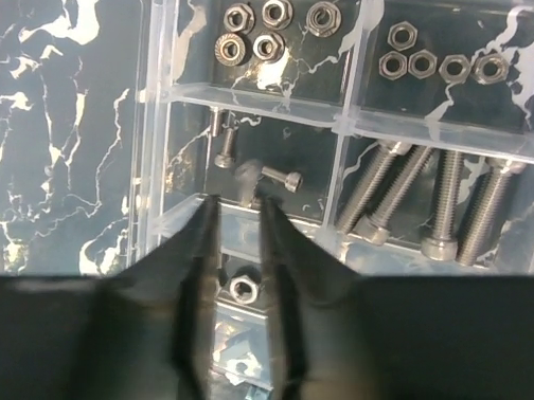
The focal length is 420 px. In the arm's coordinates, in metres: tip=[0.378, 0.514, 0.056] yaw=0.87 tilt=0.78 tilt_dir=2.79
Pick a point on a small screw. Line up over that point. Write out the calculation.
Small screw: pixel (292, 180)
Spot straight below the gripper: (265, 183)
Gap right in the picture ≈ 0.013 m
Gap up in the picture ≈ 0.003 m
Picture right, in the arm's axes = (cos(yaw), sin(yaw)) = (cos(0.87), sin(0.87)) = (0.645, 0.764)
Picture up, in the arm's axes = (-sin(yaw), cos(yaw)) = (-0.764, 0.645)
Move = gap right · picture right + gap up · picture up = 0.013 · (0.645, 0.764) + 0.003 · (-0.764, 0.645) = (0.006, 0.012) m
Goal = tip + move = (0.378, 0.514) + (0.006, 0.012) = (0.384, 0.526) m
Distance to move = √(0.006² + 0.012²) = 0.013 m
Lined up already (within 0.02 m)? 0.013 < 0.02, so yes
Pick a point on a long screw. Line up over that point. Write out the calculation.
Long screw: pixel (487, 201)
Spot straight below the gripper: (265, 183)
Gap right in the picture ≈ 0.086 m
Gap up in the picture ≈ -0.001 m
Picture right, in the arm's axes = (cos(yaw), sin(yaw)) = (cos(0.87), sin(0.87)) = (0.645, 0.764)
Picture up, in the arm's axes = (-sin(yaw), cos(yaw)) = (-0.764, 0.645)
Move = gap right · picture right + gap up · picture up = 0.086 · (0.645, 0.764) + (-0.001) · (-0.764, 0.645) = (0.056, 0.065) m
Goal = tip + move = (0.378, 0.514) + (0.056, 0.065) = (0.434, 0.579) m
Distance to move = √(0.056² + 0.065²) = 0.086 m
Lined up already (within 0.02 m)? 0.086 ≥ 0.02, so no
